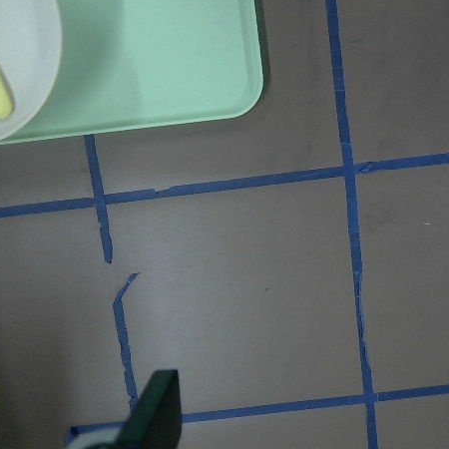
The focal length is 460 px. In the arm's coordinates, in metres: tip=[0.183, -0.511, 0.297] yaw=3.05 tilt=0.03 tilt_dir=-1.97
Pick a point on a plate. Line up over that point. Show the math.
Plate: pixel (14, 5)
Where the gripper would land: (295, 246)
Offset right in the picture ≈ -0.252 m
Offset up in the picture ≈ 0.232 m
Picture right, in the arm's axes = (cos(yaw), sin(yaw)) = (cos(3.05), sin(3.05)) = (-0.996, 0.091)
Picture up, in the arm's axes = (-sin(yaw), cos(yaw)) = (-0.091, -0.996)
Move = offset right · picture right + offset up · picture up = -0.252 · (-0.996, 0.091) + 0.232 · (-0.091, -0.996) = (0.230, -0.254) m
New position = tip + move = (0.183, -0.511) + (0.230, -0.254) = (0.413, -0.765) m
Length of the move = √(0.230² + (-0.254)²) = 0.343 m
Lined up before moving (within 0.02 m)? 0.343 ≥ 0.02, so no
